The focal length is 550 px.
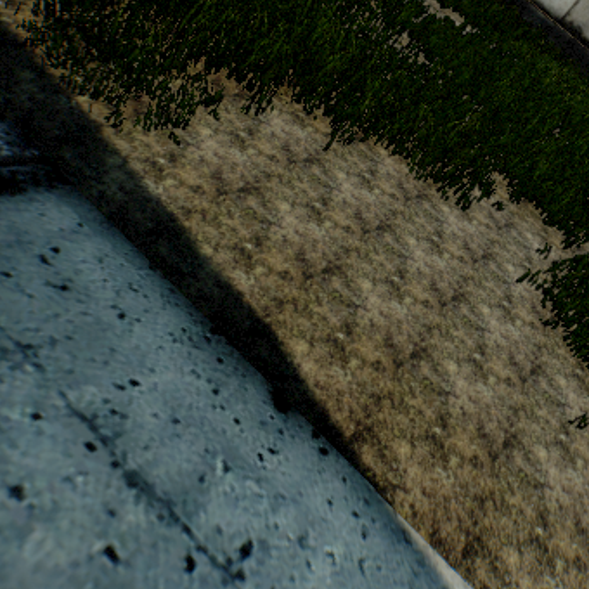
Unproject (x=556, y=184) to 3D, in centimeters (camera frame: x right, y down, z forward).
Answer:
(400, -166, 780)

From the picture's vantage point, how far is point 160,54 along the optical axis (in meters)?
5.04

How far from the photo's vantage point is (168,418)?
10.3 ft

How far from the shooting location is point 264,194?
16.0 feet

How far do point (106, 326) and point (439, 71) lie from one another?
6.69 m

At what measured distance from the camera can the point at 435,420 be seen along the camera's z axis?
4250mm

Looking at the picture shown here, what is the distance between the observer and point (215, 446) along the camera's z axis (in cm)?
318

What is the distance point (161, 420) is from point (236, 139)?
116 inches

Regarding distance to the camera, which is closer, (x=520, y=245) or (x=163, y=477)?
(x=163, y=477)

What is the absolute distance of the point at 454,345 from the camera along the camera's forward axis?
4845mm

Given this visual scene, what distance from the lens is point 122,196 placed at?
4181 millimetres

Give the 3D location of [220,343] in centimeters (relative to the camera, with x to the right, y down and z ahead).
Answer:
(-44, 29, 380)

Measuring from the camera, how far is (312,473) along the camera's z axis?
3469 mm

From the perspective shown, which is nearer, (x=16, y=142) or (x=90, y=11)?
(x=16, y=142)

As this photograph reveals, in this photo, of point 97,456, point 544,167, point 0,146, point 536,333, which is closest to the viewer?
point 97,456

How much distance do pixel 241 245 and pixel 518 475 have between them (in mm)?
2776

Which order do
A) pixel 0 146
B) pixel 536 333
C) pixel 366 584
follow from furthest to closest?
pixel 536 333 → pixel 0 146 → pixel 366 584

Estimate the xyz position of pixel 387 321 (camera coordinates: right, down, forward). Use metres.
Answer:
(0.79, 0.21, 4.64)

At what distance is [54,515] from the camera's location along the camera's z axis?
247 cm

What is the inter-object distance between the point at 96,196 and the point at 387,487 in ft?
9.12

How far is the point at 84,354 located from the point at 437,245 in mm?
3695

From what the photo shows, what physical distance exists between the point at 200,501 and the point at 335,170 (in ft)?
11.9
